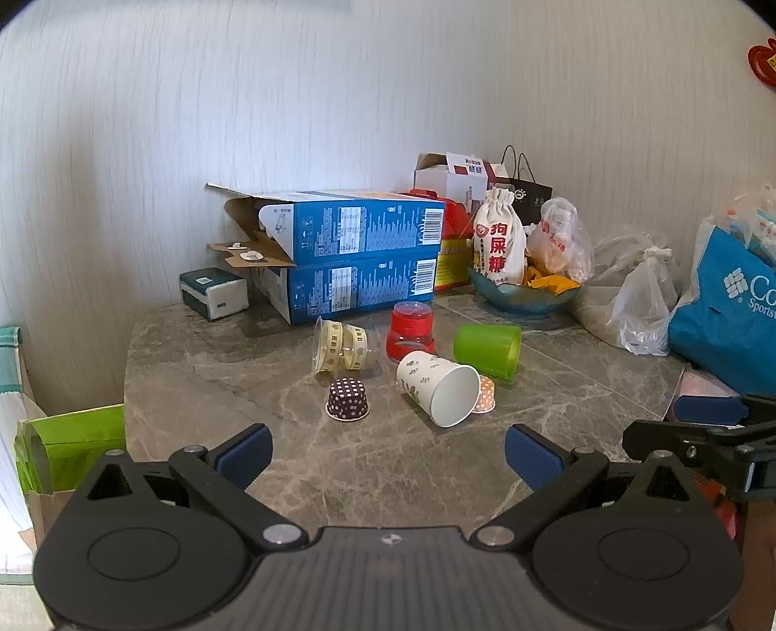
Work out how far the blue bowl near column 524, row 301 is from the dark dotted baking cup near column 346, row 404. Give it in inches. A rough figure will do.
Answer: about 17 in
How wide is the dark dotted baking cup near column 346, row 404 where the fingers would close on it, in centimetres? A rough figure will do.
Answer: about 4 cm
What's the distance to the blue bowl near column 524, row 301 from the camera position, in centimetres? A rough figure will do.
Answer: about 64 cm
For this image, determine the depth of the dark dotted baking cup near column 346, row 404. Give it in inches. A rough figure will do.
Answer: about 15 in
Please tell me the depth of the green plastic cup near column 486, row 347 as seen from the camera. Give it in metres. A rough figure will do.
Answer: about 0.46 m
